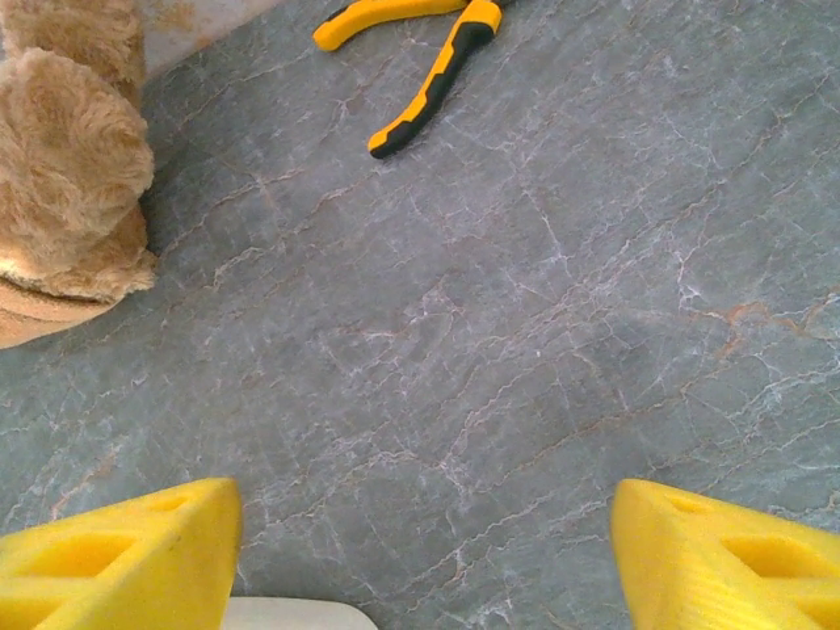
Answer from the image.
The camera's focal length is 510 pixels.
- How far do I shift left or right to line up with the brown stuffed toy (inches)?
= left by 5.9
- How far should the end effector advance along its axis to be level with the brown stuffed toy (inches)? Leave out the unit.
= 6.0
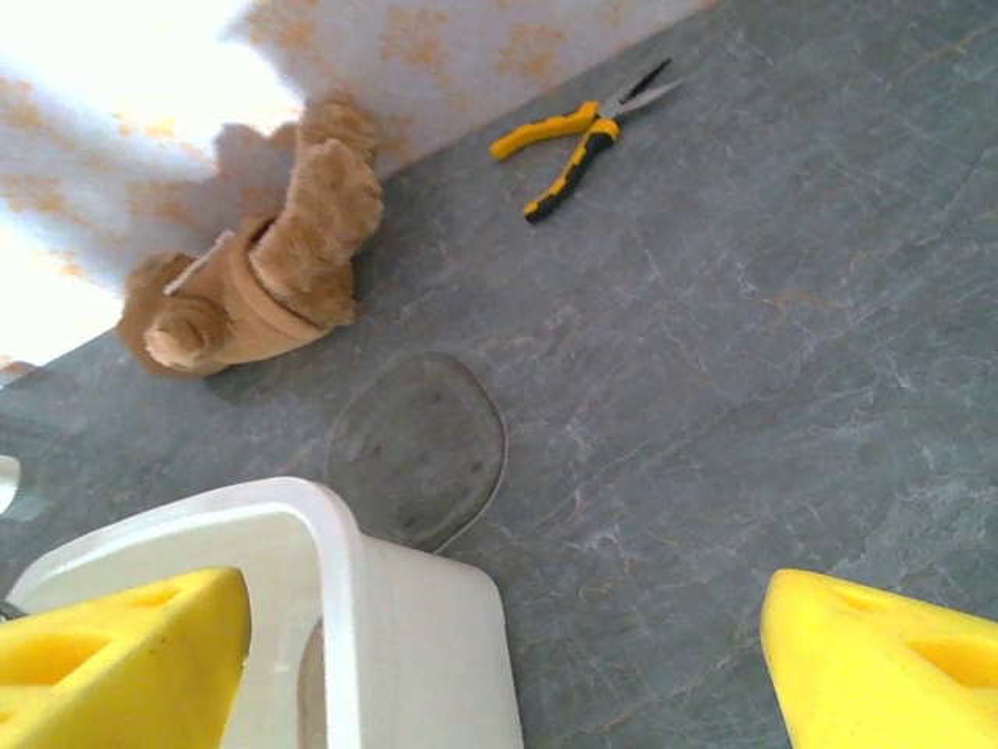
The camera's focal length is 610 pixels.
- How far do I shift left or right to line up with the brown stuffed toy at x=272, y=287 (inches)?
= left by 7.0
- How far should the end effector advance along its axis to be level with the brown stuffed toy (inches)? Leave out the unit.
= 14.7
